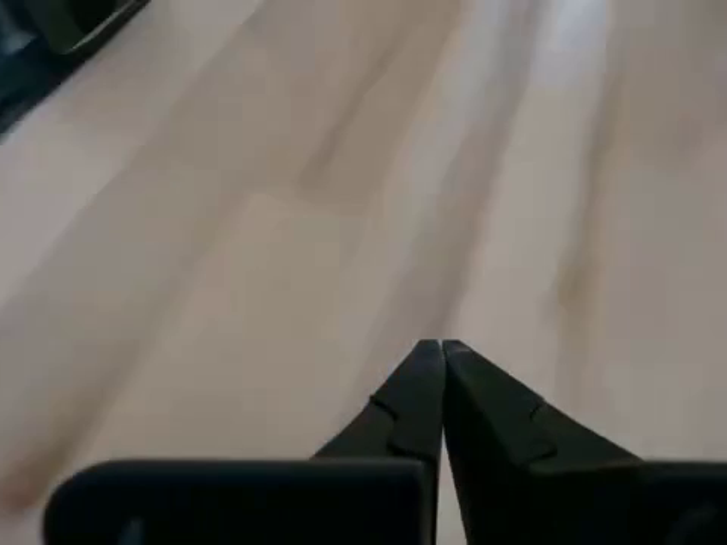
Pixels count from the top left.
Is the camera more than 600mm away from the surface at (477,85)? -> No.
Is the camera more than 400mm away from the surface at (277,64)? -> No.
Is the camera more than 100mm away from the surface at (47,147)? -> Yes.
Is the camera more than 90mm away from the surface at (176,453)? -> Yes.
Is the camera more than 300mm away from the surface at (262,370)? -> No.
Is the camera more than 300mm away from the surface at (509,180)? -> No.
